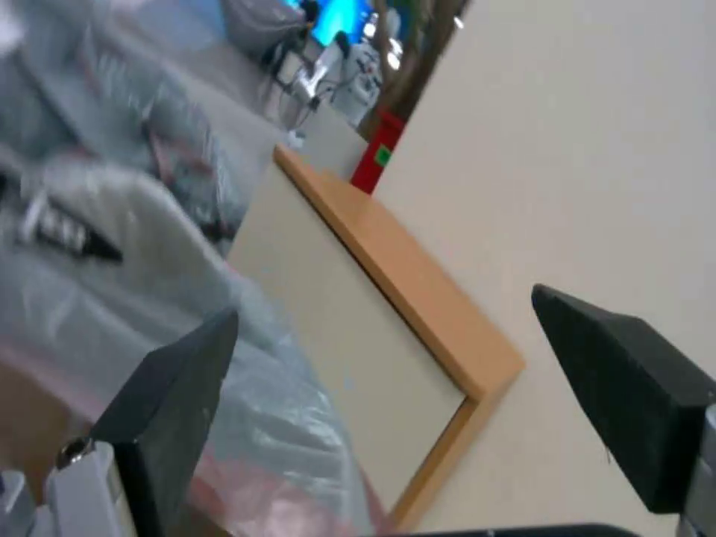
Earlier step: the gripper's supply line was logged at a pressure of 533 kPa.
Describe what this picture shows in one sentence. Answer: A tilted view between two dark gripper fingers shows translucent plastic on the left, a pale panel with an orange-brown wooden edge in the middle, and a plain pale wall on the right.
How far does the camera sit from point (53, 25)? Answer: 74.5 centimetres
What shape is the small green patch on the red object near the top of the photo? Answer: It is roughly square.
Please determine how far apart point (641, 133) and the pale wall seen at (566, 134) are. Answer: 11.0 centimetres
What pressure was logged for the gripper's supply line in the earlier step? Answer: The logged pressure was 533 kPa.
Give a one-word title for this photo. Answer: Tilted
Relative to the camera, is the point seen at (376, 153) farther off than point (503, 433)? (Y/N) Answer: Y
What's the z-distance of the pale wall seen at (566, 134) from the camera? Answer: 65.7 centimetres
